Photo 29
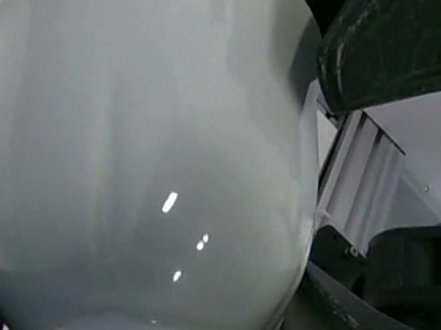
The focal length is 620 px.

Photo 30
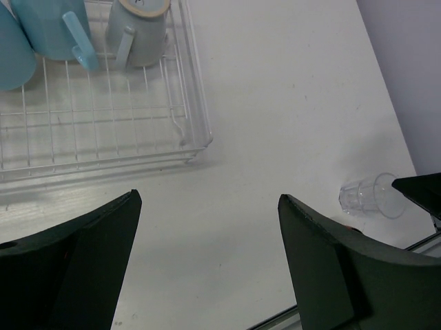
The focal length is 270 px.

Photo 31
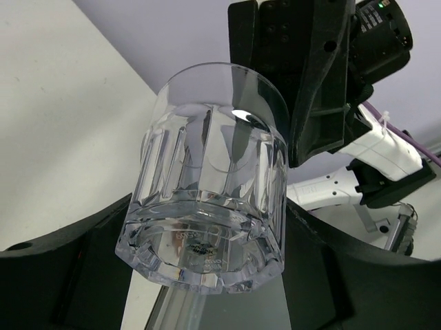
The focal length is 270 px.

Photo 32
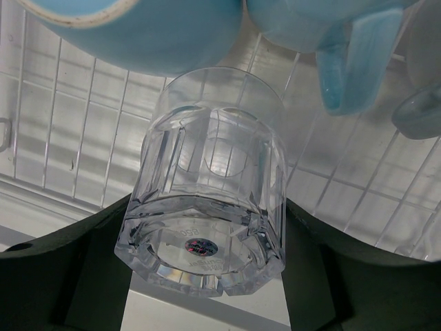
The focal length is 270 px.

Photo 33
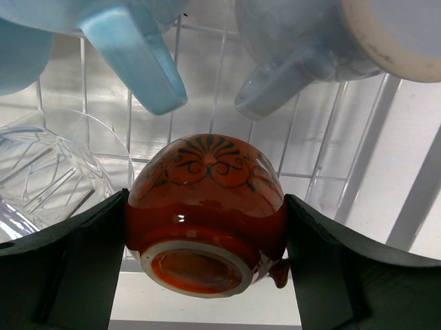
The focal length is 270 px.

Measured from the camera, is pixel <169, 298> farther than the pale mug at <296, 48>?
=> yes
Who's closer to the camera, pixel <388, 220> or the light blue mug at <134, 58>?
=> the light blue mug at <134, 58>
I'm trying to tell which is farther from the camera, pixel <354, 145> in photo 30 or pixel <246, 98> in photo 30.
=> pixel <354, 145> in photo 30
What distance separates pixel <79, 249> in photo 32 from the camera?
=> about 8.4 cm
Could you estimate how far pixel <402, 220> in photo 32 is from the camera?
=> about 23.3 cm
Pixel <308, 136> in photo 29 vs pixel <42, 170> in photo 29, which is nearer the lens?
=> pixel <42, 170> in photo 29
